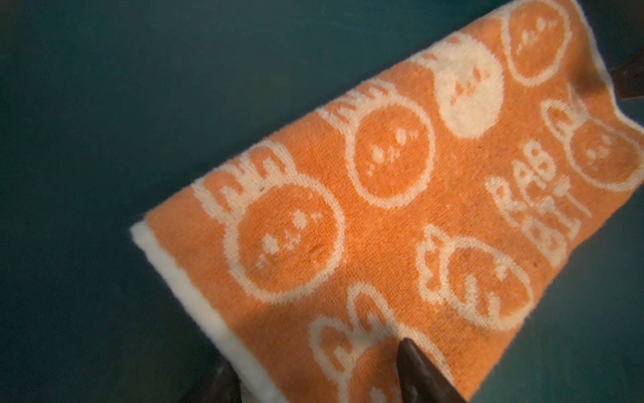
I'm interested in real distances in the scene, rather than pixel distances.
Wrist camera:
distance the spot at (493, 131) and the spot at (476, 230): Just about 5.1 cm.
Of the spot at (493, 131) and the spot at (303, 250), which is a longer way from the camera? The spot at (493, 131), by depth.
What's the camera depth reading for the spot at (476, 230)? Its depth is about 10.9 cm.
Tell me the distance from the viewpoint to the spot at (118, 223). I'd estimate 9.3 cm.
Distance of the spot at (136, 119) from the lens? I'd say 10.0 cm.
